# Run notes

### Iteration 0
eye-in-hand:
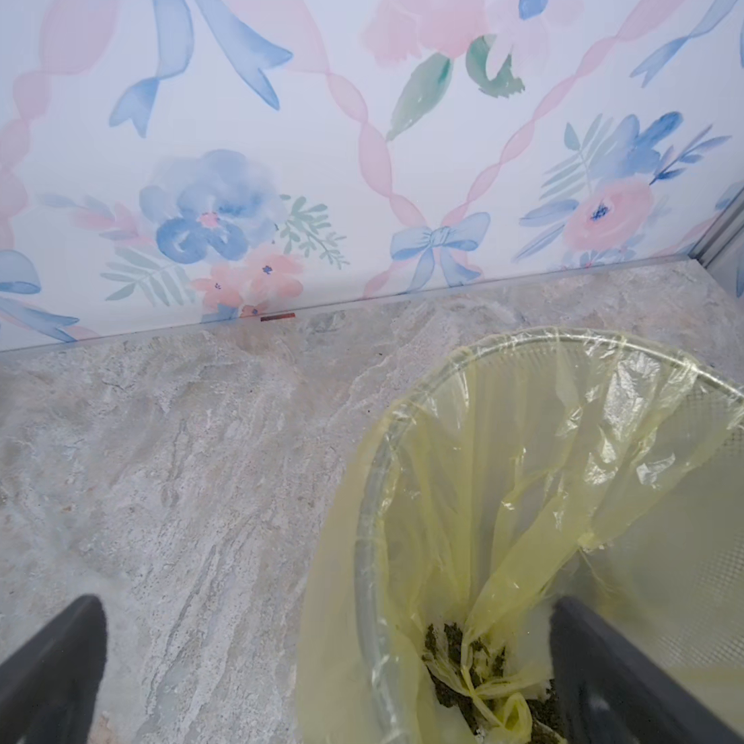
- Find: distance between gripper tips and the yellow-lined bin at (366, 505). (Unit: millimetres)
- The Euclidean distance from the gripper fingertips to the yellow-lined bin at (366, 505) is 110 millimeters.

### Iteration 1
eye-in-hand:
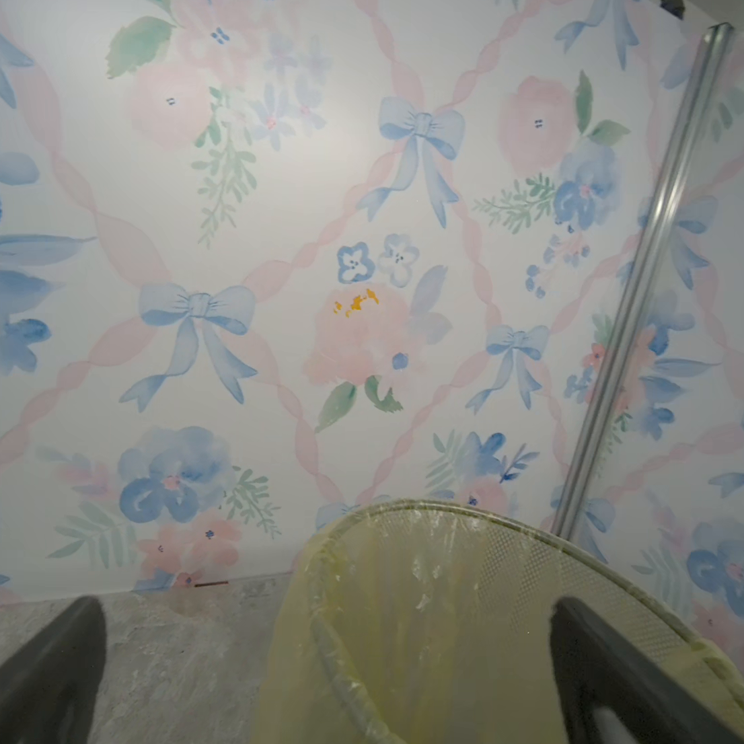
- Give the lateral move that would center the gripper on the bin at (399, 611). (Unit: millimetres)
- The off-center distance of the bin at (399, 611) from the gripper centerline is 49 millimeters to the right.
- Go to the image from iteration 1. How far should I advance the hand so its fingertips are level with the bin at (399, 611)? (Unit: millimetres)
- For the fingertips to be even with the bin at (399, 611), the arm must advance 169 millimeters.
